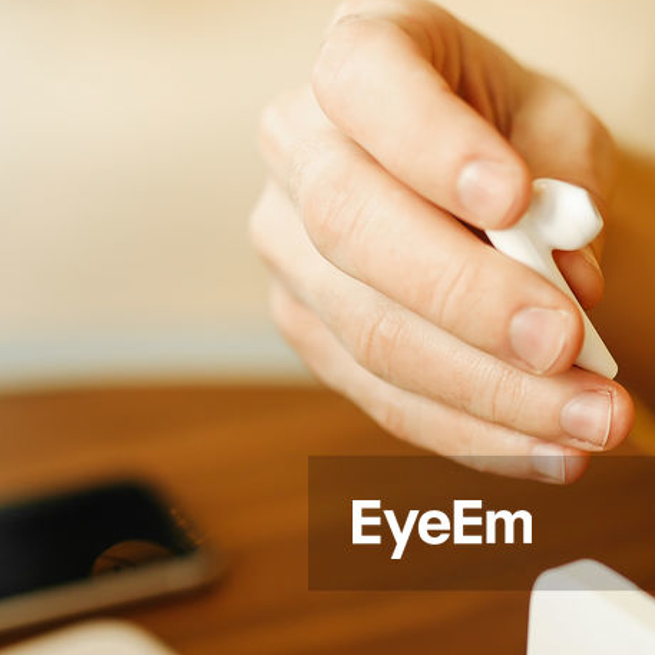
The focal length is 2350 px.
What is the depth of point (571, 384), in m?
0.46
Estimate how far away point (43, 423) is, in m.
0.77
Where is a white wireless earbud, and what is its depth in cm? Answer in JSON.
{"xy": [558, 232], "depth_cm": 44.6}
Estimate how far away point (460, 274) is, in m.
0.46
